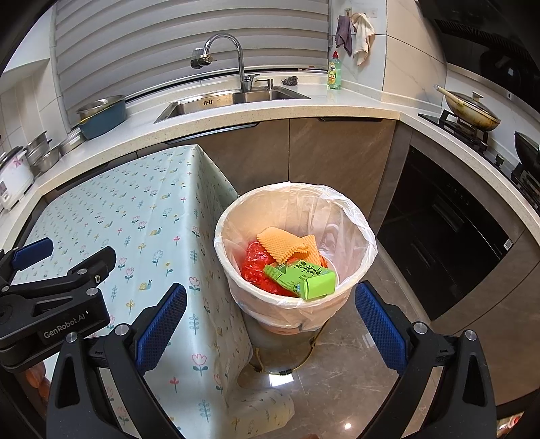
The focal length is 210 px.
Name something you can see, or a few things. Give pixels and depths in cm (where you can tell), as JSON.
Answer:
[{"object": "pan", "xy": [471, 110]}, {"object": "glossy floor", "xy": [344, 382], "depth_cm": 67.5}, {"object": "green carton", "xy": [304, 279]}, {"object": "red plastic bag", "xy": [258, 267], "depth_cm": 39.0}, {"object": "orange foam sheet", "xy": [287, 245], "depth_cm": 35.4}, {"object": "sink", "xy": [233, 100], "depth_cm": 91.9}]

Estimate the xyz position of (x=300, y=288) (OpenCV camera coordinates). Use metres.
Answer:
(0.034, 0.071, 0.233)

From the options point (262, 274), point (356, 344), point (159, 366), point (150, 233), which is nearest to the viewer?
point (159, 366)

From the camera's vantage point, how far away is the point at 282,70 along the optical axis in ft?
3.18

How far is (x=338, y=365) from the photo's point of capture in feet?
2.41

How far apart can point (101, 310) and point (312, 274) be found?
23.7 centimetres

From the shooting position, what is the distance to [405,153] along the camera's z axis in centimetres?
73.5

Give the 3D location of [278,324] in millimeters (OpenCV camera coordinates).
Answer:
(12, 162, 321)

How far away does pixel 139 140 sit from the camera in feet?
1.64

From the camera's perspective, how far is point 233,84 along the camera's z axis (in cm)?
92.5

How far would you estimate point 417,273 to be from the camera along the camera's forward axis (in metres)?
0.82

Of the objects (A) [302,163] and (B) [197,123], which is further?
(A) [302,163]

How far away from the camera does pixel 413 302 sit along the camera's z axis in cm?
85.4

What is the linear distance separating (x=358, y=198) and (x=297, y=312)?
2.815 ft

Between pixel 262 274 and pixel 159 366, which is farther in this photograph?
pixel 262 274

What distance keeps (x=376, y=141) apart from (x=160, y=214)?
0.85 meters

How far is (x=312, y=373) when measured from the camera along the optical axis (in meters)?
0.72

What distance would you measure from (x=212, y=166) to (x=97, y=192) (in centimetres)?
36.1
